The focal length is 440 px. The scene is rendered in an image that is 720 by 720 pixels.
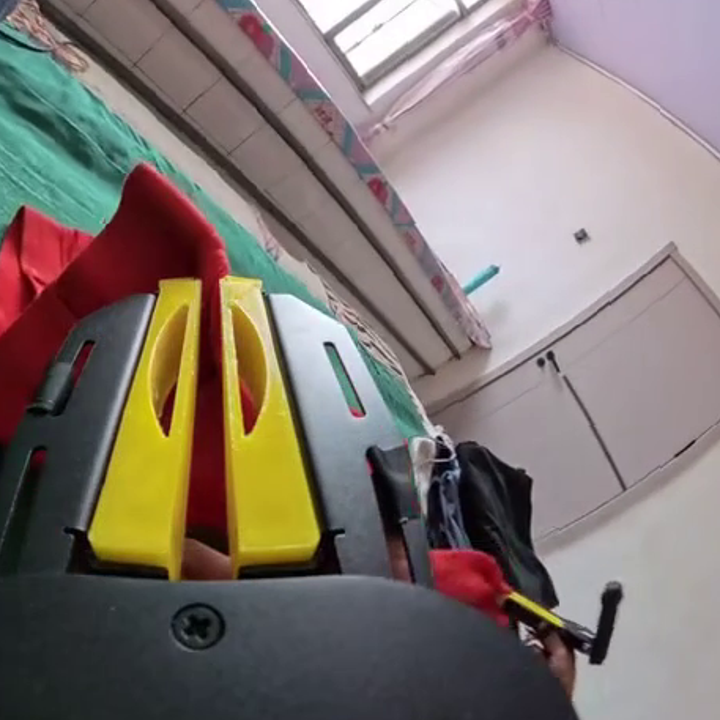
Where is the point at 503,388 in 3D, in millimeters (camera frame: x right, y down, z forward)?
(1338, 279, 4172)

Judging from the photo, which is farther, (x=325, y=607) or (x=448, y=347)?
(x=448, y=347)

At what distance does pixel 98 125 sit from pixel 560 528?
419.4cm

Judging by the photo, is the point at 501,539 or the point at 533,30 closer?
the point at 501,539

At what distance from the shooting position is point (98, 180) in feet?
2.206

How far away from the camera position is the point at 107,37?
1247mm

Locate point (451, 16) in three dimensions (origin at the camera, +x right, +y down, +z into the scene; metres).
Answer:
(1.462, -4.088, 4.577)

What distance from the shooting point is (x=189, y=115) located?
5.527ft

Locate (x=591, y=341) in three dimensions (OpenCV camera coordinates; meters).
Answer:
(2.154, -0.105, 3.973)

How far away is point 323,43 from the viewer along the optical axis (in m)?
4.147

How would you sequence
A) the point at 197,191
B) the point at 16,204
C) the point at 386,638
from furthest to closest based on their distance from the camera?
the point at 197,191 > the point at 16,204 > the point at 386,638

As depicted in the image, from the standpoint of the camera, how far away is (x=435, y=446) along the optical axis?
1.636 meters

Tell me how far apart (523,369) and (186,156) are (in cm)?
368.6

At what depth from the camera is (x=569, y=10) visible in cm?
415.1

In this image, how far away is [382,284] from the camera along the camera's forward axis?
321.4cm

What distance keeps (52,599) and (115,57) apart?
6.586 feet

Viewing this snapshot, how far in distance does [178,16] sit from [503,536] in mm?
2210

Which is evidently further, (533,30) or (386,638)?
(533,30)

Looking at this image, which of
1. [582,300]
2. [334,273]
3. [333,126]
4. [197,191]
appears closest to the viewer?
[197,191]

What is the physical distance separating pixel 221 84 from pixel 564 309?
3.602 m

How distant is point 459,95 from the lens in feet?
16.919

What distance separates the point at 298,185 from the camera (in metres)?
2.235

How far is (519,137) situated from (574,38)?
1656 mm
